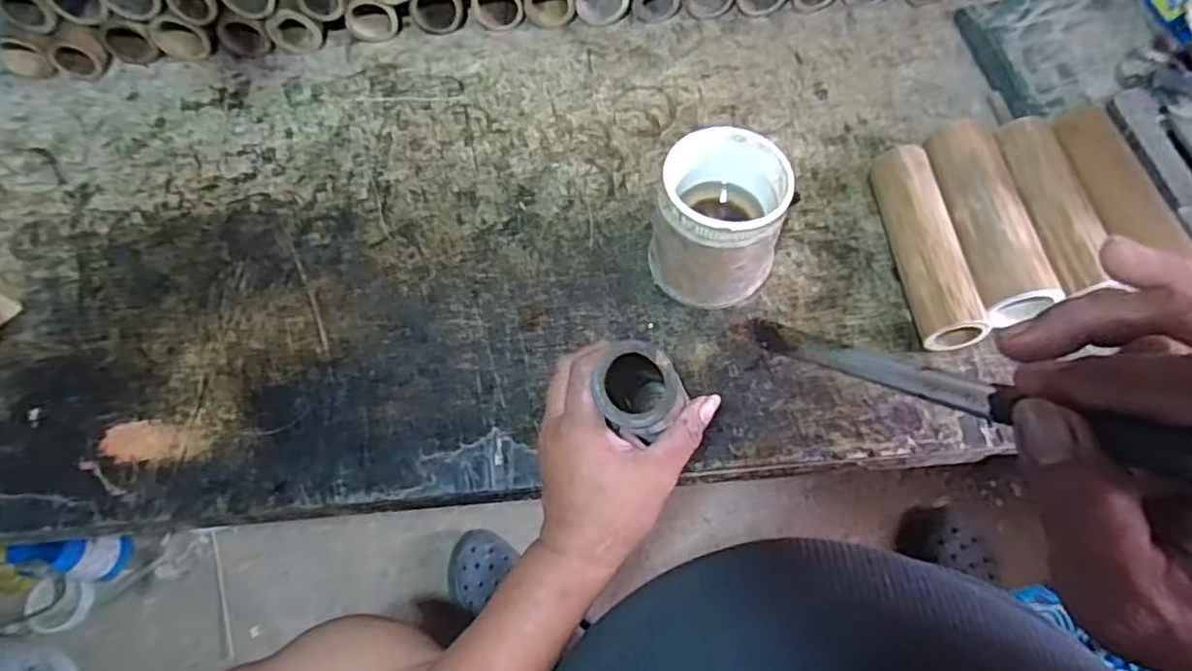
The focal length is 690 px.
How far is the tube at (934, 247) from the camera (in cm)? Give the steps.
Opposite edges: (888, 150), (961, 348)
Physical size ≈ 17.9 cm
Size in the image = sqrt((961 - 888)^2 + (348 - 150)^2) = 211 px
Distance = focal length * physical size / size in the image = 690 * 17.9 / 211 = 58.5 cm
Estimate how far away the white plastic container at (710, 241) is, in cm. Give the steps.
Opposite edges: (720, 125), (720, 308)
Physical size ≈ 15.2 cm
Size in the image = 308 - 125 = 183 px
Distance = focal length * physical size / size in the image = 690 * 15.2 / 183 = 57.3 cm
